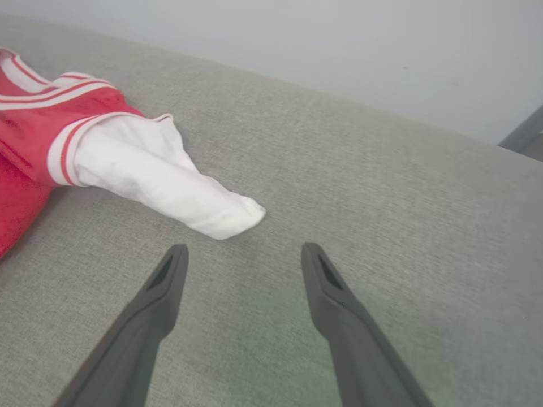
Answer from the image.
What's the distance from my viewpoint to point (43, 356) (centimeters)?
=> approx. 14.7 cm
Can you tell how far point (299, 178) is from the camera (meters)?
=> approx. 0.219 m
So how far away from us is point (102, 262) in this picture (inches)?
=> approx. 6.8 in
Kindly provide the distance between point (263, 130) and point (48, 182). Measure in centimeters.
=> approx. 16.8 cm
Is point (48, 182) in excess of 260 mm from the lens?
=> no
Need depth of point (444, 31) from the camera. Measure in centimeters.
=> approx. 32.9 cm
